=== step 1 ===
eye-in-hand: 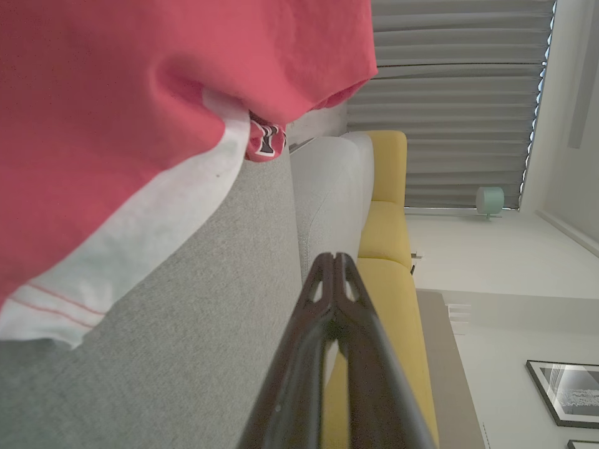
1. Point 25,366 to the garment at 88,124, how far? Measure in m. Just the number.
0.082
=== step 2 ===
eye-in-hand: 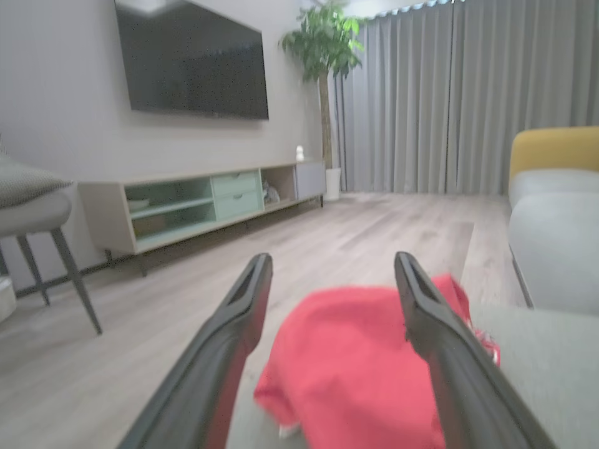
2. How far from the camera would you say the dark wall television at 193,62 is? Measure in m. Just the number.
2.137
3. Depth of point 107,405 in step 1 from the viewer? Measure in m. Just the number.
0.130
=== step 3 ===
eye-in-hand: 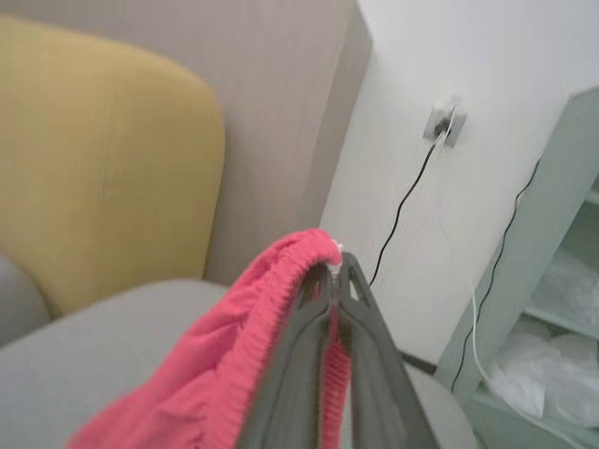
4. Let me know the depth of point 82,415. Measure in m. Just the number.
0.242
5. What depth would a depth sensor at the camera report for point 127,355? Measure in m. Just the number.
0.310
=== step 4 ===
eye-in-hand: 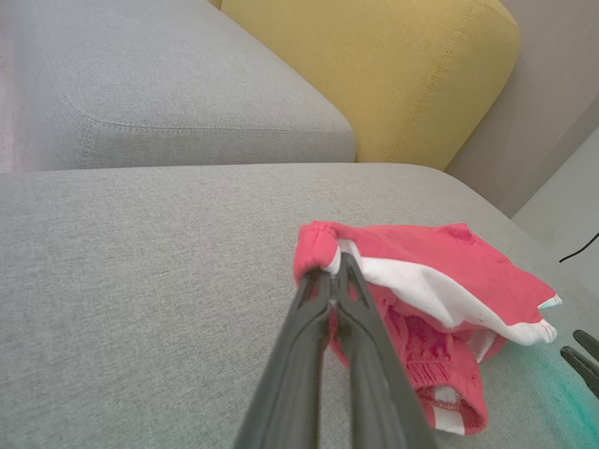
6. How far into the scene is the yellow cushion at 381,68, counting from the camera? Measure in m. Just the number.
0.654
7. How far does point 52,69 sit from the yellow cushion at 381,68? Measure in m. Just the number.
0.567
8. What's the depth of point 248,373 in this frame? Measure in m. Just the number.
0.182
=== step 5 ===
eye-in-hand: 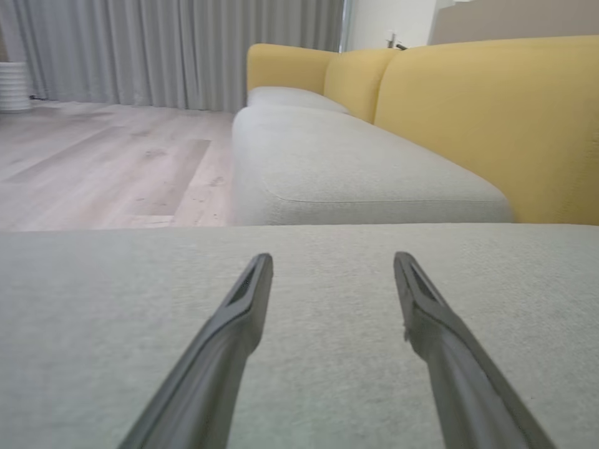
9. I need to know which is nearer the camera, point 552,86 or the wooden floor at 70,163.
point 552,86
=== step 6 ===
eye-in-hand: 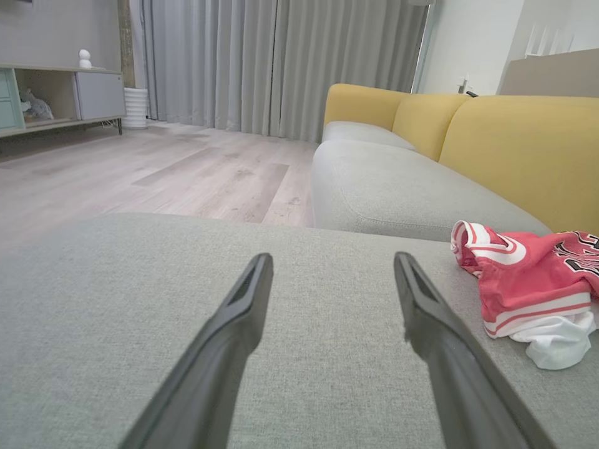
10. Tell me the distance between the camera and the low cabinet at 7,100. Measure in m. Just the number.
1.723
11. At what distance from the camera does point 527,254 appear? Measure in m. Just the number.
0.280
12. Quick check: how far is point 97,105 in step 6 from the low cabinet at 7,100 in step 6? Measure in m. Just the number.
0.704
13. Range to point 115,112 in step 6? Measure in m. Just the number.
2.587
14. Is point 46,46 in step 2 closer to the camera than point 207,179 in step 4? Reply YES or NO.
NO
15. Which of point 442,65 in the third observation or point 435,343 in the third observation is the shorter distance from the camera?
point 442,65 in the third observation
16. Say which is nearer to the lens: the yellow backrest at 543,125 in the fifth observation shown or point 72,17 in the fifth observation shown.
yellow backrest at 543,125 in the fifth observation shown
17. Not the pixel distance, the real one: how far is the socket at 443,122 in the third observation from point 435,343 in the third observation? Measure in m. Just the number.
0.676
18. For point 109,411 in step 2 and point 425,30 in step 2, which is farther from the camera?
point 425,30 in step 2
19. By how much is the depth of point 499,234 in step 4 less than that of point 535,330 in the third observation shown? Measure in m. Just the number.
0.248
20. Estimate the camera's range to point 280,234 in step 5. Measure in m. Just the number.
0.308
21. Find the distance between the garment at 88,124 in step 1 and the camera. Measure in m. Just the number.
0.088
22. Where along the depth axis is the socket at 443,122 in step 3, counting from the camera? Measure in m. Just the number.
0.788
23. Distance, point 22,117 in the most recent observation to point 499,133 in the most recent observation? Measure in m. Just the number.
2.418
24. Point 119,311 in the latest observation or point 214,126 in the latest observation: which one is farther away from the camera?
point 214,126 in the latest observation
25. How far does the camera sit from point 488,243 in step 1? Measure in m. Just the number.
2.569
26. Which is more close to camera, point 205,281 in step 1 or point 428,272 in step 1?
point 205,281 in step 1
